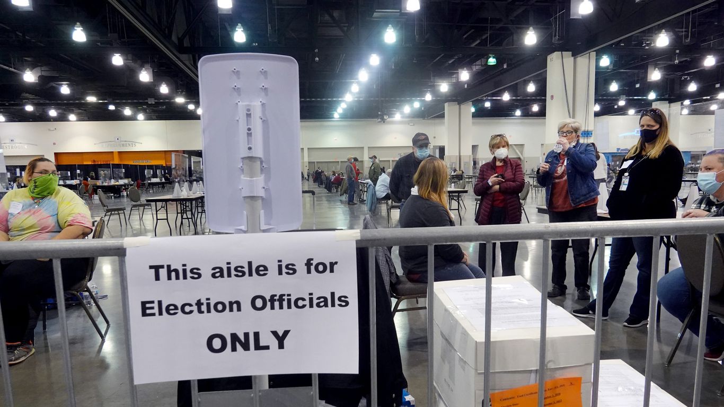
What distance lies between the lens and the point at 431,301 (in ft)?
3.92

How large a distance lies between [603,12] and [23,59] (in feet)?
55.6

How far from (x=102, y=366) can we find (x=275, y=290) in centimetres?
219

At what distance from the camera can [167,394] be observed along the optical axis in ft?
7.16

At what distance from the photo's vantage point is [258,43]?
385 inches

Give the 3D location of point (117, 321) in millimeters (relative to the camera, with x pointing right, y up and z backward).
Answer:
(-2069, -997, -3281)

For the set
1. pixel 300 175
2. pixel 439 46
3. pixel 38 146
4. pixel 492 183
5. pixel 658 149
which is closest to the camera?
pixel 300 175

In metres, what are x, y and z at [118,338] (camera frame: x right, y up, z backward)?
(-1.84, -1.02, -2.93)

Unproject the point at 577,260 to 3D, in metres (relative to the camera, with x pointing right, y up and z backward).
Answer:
(1.86, -0.49, -3.34)

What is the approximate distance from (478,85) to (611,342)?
14757mm

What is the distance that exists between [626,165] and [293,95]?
2.65m

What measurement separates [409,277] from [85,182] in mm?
17932

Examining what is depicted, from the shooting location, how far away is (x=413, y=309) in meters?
2.65

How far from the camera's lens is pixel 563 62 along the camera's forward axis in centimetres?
991

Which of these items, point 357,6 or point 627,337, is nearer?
point 627,337

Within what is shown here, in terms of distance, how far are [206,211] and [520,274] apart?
394 centimetres

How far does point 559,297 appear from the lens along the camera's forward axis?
3492 mm

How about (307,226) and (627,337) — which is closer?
(627,337)

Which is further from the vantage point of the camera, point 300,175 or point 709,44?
point 709,44

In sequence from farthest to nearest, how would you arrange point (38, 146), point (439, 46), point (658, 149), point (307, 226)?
point (38, 146) → point (439, 46) → point (307, 226) → point (658, 149)

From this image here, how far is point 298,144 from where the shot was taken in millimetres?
1339

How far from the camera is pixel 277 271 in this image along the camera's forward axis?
1055 millimetres

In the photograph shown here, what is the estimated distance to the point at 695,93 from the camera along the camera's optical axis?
16641 mm
